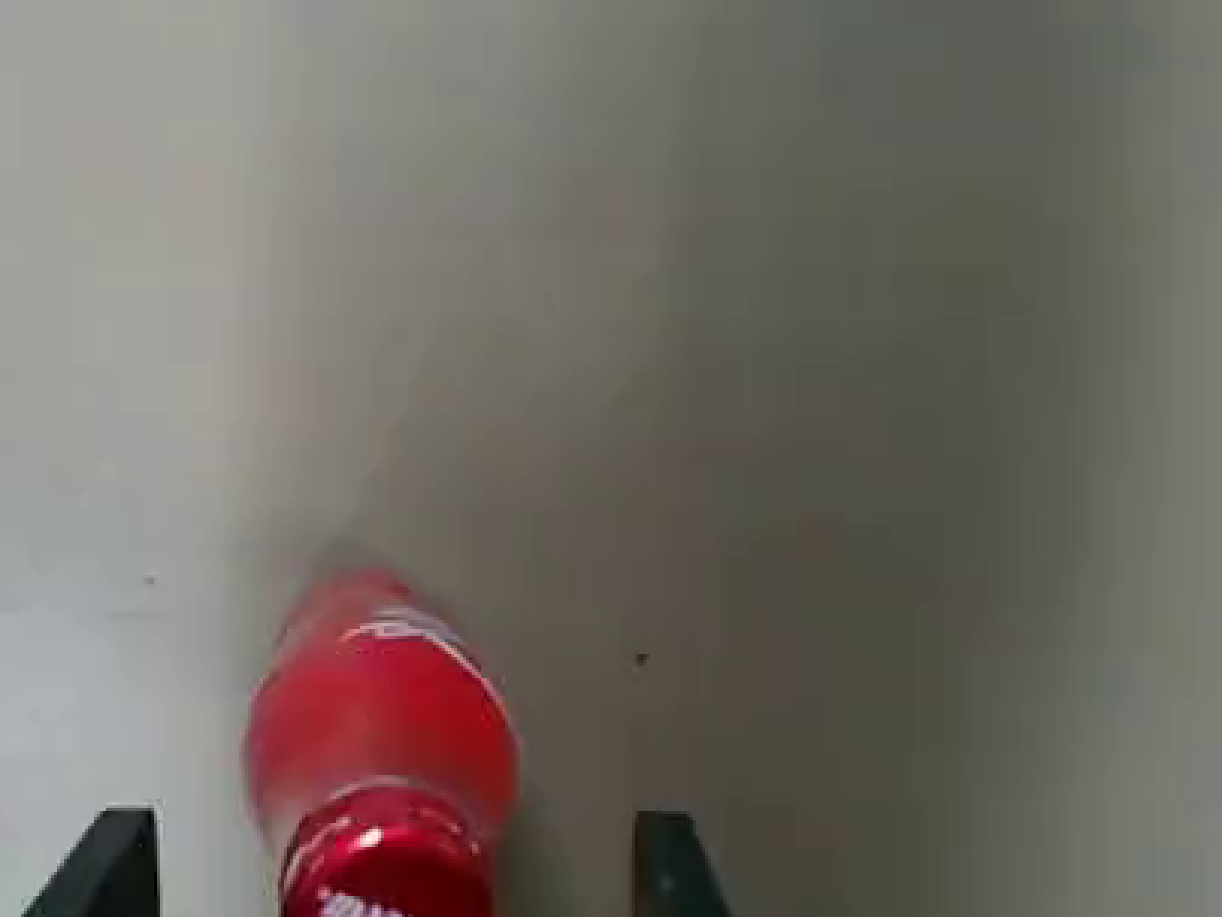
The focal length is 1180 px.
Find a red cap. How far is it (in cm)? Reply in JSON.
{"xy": [385, 876], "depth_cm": 14.5}
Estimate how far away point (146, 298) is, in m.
0.321
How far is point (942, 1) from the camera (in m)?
0.338
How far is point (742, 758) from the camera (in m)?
0.340
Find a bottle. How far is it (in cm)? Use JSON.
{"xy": [379, 749], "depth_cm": 17.3}
